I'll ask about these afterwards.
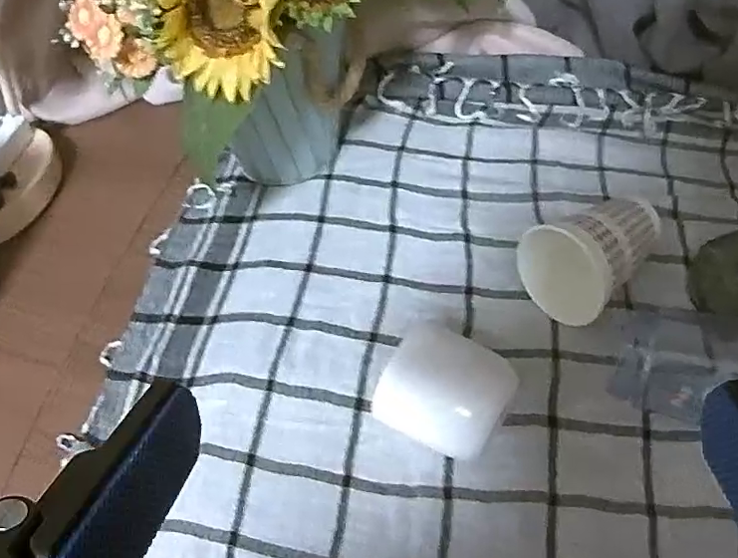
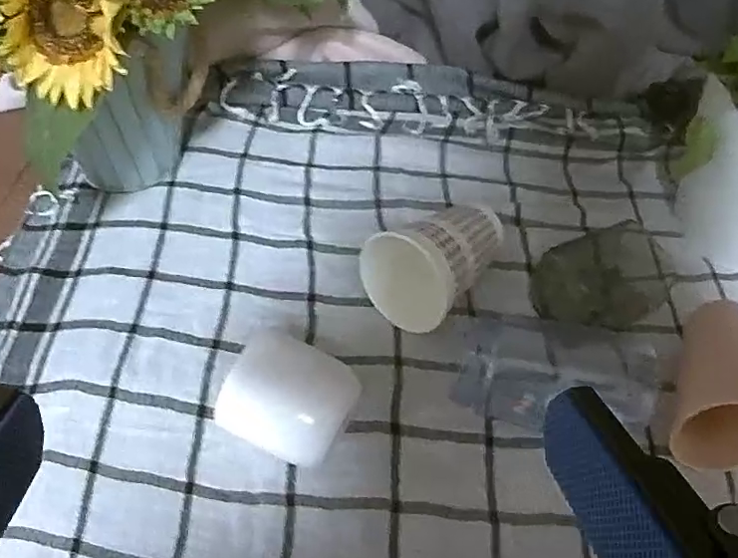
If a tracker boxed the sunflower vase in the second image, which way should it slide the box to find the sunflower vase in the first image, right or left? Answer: right
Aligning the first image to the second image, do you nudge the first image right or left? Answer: left
